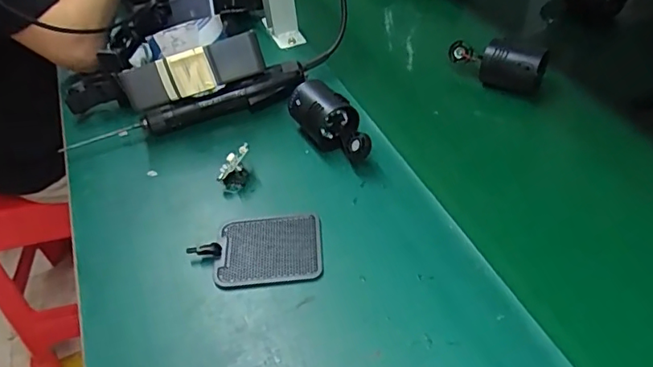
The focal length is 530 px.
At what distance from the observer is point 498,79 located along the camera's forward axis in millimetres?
650

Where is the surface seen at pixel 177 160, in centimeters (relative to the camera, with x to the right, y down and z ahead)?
(-17.3, -2.7, 60.8)

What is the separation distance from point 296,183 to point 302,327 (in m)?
0.173

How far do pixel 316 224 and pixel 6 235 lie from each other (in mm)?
794

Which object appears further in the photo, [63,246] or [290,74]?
[63,246]

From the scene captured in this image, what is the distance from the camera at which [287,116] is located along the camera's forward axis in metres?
0.641

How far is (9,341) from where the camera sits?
1326mm

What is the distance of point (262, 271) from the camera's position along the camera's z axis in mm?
476

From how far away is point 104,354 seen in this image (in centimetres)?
44.2

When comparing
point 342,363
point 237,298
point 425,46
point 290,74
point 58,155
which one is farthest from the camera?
point 425,46

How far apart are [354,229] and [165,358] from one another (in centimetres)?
20.4

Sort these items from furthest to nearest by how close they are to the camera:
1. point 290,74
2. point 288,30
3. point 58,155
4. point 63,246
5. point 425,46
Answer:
point 63,246 > point 425,46 > point 58,155 > point 288,30 > point 290,74

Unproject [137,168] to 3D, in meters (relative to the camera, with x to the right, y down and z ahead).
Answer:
(-0.215, -0.017, 0.599)

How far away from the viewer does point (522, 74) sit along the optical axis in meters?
0.633

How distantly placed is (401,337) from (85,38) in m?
0.553

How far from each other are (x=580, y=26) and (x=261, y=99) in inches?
19.27

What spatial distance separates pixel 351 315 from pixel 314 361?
5.0 centimetres

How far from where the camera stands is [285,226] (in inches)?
20.18

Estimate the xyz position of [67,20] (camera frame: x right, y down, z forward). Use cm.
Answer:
(-35.6, -22.4, 72.4)

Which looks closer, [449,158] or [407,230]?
[407,230]

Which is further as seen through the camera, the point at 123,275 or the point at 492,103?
the point at 492,103

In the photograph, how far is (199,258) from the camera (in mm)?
496

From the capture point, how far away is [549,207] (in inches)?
26.67
